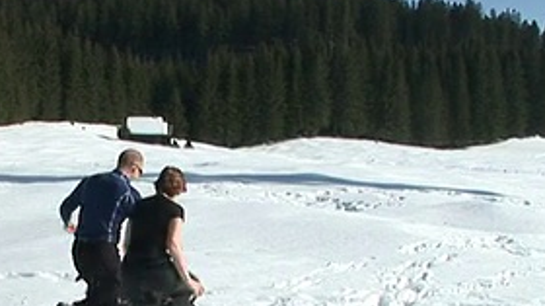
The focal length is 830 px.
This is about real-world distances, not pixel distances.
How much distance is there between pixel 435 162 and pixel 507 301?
50711 mm

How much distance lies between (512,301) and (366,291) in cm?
186

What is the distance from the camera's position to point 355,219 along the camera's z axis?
17407mm

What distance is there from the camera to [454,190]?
28.8 metres

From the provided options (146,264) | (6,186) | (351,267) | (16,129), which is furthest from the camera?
(16,129)

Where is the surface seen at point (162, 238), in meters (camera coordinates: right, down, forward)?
(-0.92, 0.72, 6.90)

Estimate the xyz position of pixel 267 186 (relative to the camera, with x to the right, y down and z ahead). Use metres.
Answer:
(-0.17, 1.13, 28.01)

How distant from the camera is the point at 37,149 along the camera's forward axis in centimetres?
5459

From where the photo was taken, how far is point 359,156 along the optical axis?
70.8 metres

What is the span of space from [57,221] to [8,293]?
25.8 feet

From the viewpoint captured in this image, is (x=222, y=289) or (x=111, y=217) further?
(x=222, y=289)

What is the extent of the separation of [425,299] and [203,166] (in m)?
29.8

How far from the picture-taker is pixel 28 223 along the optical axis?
57.5 ft

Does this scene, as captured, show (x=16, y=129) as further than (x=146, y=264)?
Yes

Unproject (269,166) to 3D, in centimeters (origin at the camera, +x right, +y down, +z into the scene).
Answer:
(-15, 68, 4021)

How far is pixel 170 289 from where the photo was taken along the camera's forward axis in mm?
6889

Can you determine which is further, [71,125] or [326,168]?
[71,125]

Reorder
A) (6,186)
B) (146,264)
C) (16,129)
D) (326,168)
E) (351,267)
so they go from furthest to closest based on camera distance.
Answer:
1. (16,129)
2. (326,168)
3. (6,186)
4. (351,267)
5. (146,264)

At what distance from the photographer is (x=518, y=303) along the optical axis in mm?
10627

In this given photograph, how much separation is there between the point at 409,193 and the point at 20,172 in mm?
17444

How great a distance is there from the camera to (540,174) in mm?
45147

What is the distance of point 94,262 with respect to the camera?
7.67 meters

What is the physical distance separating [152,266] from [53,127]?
226 feet
